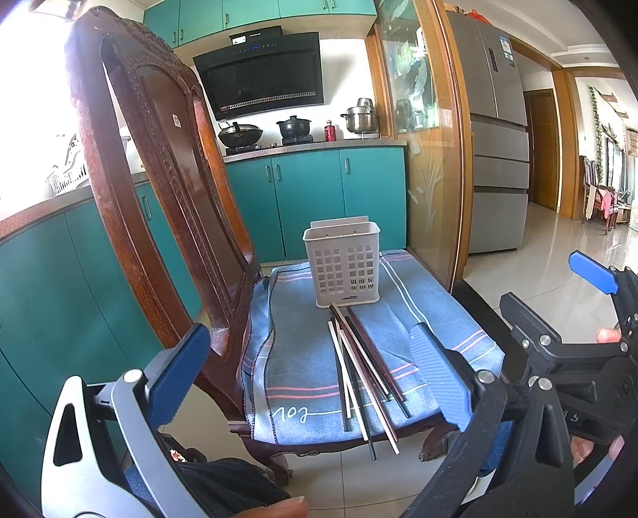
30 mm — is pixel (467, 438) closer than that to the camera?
Nope.
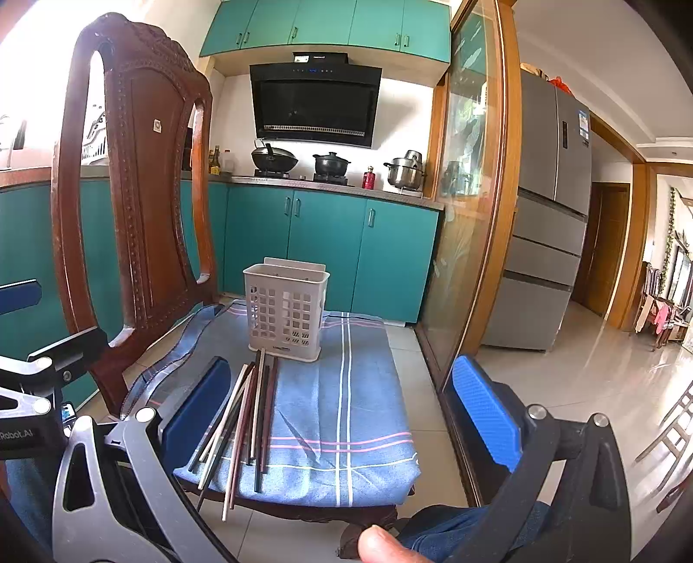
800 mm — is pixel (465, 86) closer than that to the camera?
Nope.
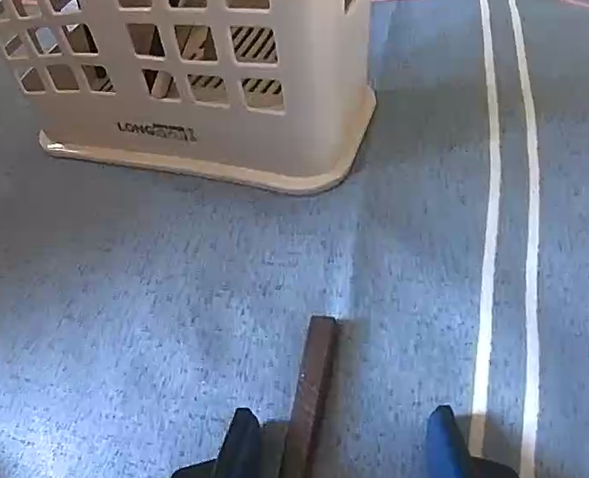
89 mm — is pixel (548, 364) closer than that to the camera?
Nope.
